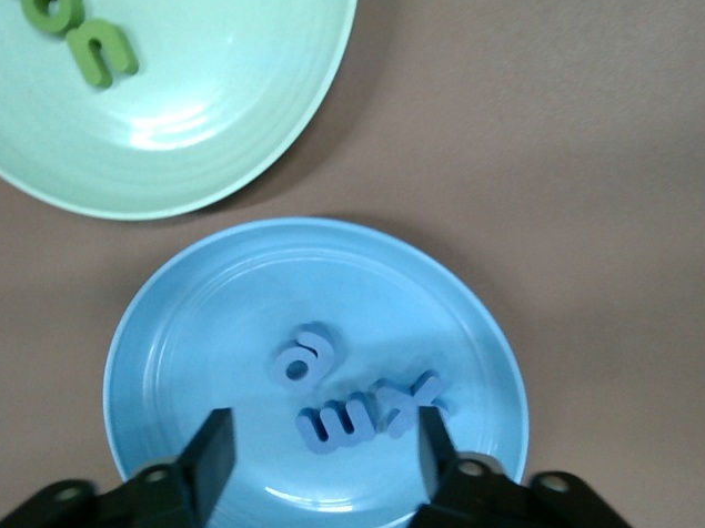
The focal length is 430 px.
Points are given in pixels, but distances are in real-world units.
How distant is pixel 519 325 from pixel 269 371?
0.12 m

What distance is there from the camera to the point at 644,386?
202 mm

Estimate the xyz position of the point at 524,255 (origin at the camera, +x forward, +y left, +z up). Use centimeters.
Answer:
(19.7, -7.9, 0.4)

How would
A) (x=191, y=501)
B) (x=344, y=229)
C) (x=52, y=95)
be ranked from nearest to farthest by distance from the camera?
1. (x=191, y=501)
2. (x=344, y=229)
3. (x=52, y=95)

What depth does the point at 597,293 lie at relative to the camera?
0.20 m

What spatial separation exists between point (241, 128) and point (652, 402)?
23.1 centimetres

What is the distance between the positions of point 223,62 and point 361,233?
0.10 metres

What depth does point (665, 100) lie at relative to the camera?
0.586ft

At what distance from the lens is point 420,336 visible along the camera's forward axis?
196 millimetres

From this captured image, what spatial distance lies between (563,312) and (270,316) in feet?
0.45

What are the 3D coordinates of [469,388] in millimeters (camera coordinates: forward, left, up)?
(197, -54, -58)

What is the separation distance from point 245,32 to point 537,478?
0.20 meters

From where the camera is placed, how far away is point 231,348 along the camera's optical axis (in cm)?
21.1

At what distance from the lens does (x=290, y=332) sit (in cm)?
20.5

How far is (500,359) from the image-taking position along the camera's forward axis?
0.606 ft

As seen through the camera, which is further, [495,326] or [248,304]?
[248,304]

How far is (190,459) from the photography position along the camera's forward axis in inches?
4.71

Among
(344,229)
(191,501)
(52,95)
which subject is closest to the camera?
(191,501)

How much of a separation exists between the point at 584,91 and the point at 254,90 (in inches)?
5.62

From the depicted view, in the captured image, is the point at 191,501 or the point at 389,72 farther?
the point at 389,72

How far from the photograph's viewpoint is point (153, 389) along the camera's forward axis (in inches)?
8.31

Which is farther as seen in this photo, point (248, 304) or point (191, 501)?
point (248, 304)

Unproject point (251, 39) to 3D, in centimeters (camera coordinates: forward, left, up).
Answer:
(18.9, 4.5, 9.9)
